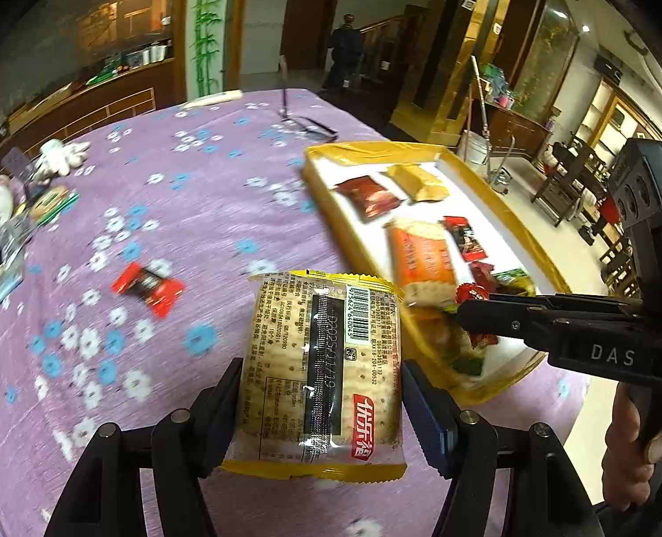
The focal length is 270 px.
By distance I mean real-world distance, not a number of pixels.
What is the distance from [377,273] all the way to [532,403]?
200 mm

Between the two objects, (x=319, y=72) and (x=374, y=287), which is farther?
(x=319, y=72)

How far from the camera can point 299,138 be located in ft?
1.33

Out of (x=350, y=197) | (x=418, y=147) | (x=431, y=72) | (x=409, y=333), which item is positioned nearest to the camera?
(x=409, y=333)

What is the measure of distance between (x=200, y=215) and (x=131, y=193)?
126 millimetres

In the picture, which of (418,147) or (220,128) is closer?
(418,147)

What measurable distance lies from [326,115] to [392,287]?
49.1 centimetres

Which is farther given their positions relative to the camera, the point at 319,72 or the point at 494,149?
the point at 319,72

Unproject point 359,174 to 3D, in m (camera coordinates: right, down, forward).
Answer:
(0.039, -0.127, 0.348)

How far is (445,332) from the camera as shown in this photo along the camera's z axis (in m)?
0.19

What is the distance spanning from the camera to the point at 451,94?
1.58m

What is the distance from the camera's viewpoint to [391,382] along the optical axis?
0.341ft

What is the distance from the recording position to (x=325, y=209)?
0.28 m

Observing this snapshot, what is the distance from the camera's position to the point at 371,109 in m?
2.39

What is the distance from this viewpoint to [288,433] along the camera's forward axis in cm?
8.4

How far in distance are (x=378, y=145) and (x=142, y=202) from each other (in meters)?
0.32

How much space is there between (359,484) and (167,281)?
0.712 feet

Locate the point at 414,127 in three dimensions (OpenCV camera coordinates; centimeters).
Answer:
(68.0, -115.3, 192.0)

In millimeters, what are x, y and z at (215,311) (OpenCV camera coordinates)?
(-92, 33, 200)

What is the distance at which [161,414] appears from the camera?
0.461ft

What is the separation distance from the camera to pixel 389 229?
0.28 metres

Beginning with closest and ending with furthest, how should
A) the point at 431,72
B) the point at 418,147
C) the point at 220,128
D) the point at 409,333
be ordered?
the point at 409,333, the point at 418,147, the point at 220,128, the point at 431,72

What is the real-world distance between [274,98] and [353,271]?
519 millimetres
